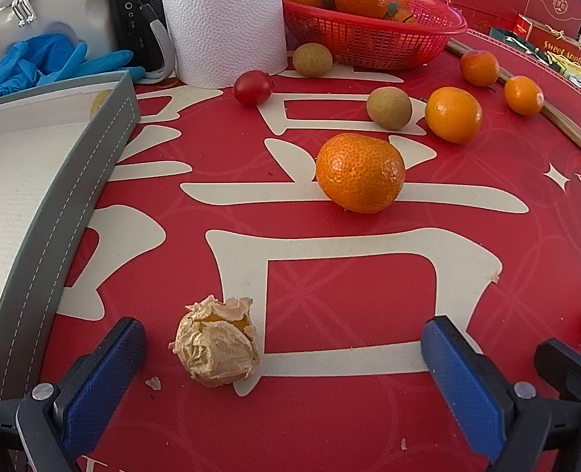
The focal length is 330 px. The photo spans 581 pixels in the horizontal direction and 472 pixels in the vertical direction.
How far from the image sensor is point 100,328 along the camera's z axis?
112mm

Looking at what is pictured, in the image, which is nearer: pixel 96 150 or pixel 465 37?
pixel 96 150

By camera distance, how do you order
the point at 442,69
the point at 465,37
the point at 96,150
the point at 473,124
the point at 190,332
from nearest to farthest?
the point at 190,332 → the point at 96,150 → the point at 473,124 → the point at 442,69 → the point at 465,37

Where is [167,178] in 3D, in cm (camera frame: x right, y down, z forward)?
(-6.3, -2.9, 15.7)

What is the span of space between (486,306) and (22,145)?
0.988 ft

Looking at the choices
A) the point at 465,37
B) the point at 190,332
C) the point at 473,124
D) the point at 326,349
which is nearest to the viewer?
the point at 190,332

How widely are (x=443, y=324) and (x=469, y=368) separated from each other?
25 millimetres

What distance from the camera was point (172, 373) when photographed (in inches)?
4.11

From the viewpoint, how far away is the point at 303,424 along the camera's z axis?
9.6 centimetres

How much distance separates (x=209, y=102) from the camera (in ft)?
0.64

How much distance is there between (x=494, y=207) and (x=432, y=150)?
4.9 cm

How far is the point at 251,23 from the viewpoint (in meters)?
0.18

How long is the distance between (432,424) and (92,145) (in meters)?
0.19

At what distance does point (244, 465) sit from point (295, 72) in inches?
9.39

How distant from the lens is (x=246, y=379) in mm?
105

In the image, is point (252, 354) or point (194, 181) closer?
point (252, 354)

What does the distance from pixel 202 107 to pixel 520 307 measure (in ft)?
0.69

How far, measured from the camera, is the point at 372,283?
4.99 inches

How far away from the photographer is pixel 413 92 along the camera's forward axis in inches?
8.31

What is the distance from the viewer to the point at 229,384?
0.10 m

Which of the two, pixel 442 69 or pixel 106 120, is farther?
pixel 442 69

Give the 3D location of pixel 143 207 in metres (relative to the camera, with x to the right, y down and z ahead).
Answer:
(-0.071, -0.014, 0.147)

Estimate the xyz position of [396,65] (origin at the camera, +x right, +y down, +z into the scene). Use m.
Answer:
(0.081, -0.130, 0.216)
